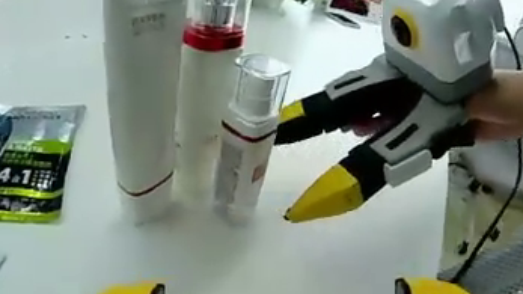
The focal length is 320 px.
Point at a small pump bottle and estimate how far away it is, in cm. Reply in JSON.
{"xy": [249, 127], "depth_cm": 18.2}
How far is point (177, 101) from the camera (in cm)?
19.1
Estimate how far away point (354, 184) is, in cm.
18.8
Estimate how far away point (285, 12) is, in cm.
95.8
